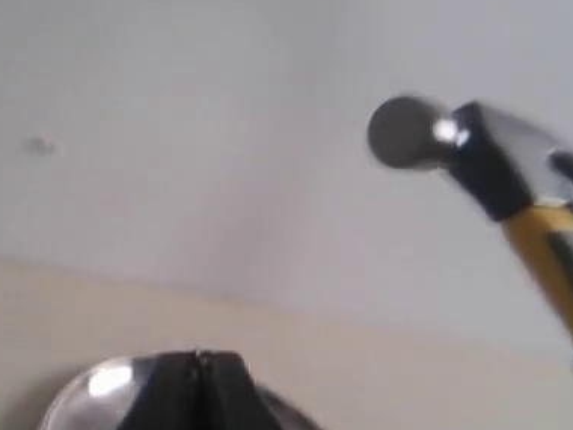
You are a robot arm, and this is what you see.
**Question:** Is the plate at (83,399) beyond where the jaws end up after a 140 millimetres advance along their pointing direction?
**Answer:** yes

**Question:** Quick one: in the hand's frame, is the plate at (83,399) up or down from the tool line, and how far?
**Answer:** down: 240 millimetres

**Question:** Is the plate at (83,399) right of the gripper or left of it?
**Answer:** left

